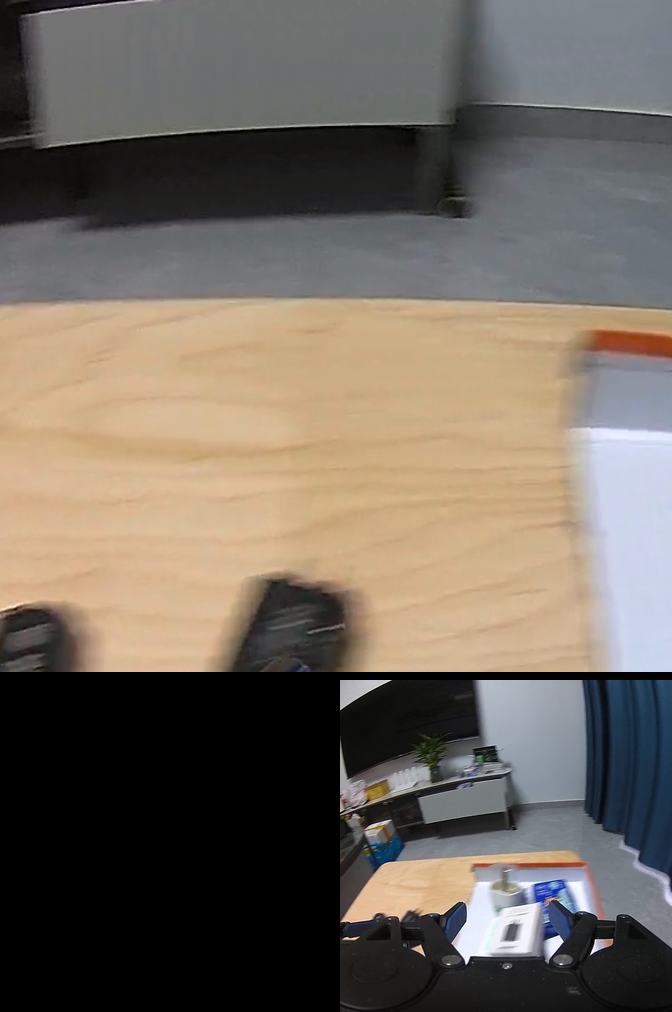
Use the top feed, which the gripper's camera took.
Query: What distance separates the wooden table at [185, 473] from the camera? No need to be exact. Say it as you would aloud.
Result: thirty-four centimetres
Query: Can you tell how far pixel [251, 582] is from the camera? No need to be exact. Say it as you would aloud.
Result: twenty-nine centimetres
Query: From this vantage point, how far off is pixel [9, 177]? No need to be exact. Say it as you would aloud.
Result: one hundred fifty-four centimetres
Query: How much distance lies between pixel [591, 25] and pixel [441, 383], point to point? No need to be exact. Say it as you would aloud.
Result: one hundred thirty-eight centimetres
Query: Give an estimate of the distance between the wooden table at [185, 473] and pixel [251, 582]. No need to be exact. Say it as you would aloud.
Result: seven centimetres
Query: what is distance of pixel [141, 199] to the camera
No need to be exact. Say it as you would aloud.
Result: one hundred forty-four centimetres
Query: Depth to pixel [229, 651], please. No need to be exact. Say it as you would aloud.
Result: twenty-five centimetres
